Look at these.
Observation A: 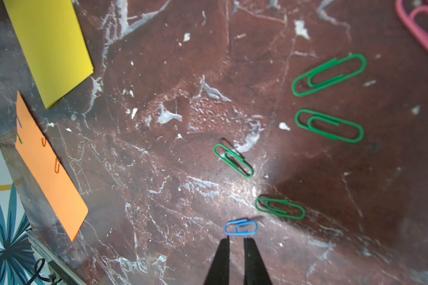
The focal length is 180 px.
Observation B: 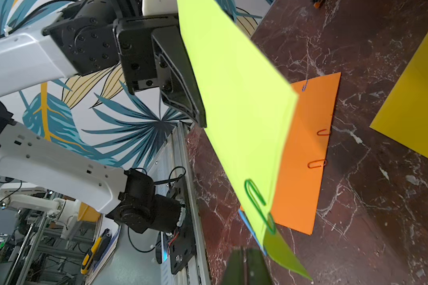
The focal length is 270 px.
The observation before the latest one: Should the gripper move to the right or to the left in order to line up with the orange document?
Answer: Left.
